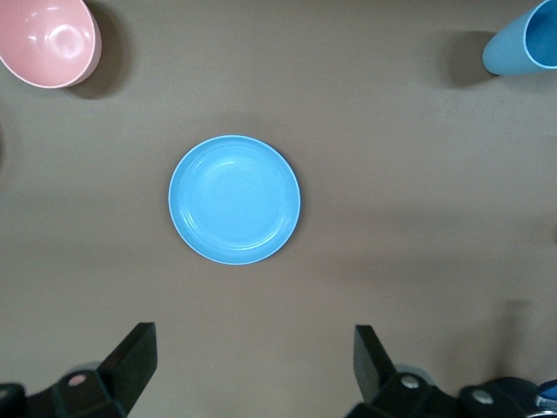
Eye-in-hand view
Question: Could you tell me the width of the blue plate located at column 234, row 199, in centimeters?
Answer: 20.1

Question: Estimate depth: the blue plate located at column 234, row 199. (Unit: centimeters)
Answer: 52.5

